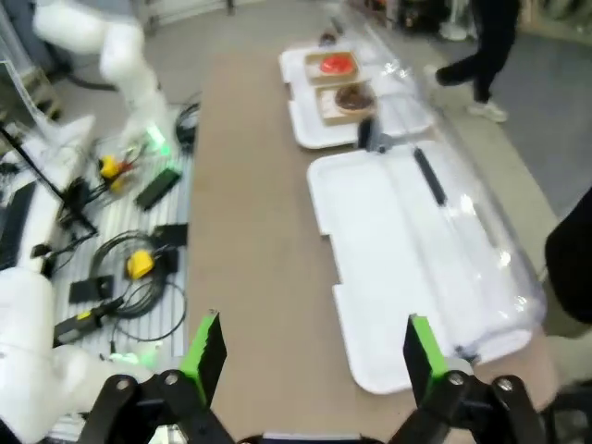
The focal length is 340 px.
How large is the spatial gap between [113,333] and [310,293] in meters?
0.494

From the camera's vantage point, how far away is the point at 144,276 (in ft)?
2.489

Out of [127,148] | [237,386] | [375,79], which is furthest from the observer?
[127,148]

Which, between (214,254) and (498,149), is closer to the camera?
(214,254)

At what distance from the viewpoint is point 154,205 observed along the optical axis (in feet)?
2.928

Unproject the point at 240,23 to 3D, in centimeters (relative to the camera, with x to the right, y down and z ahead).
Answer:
(-61.2, -228.8, 316.6)

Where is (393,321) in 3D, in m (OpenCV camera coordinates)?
(0.151, 0.141, 0.492)

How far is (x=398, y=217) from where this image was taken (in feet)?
1.955

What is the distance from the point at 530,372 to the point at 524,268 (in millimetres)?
223

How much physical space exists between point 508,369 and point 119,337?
2.588 feet

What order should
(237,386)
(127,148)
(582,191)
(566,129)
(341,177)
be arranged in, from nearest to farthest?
(237,386)
(341,177)
(127,148)
(582,191)
(566,129)

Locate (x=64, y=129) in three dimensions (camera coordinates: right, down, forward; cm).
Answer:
(-94.3, -41.3, 108.1)

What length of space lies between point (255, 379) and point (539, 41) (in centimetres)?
444.5

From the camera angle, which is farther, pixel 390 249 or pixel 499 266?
pixel 390 249

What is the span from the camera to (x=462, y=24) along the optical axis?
2708 mm

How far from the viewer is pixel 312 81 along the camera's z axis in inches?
33.03

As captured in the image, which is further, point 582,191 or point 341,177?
point 582,191

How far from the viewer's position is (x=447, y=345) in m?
0.458

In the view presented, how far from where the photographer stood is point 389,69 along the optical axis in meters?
0.569

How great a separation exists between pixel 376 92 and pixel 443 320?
1.316 ft

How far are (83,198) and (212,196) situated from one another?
21.07 inches

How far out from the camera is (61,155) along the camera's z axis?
3.238ft

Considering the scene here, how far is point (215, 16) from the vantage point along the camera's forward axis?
344.1 centimetres
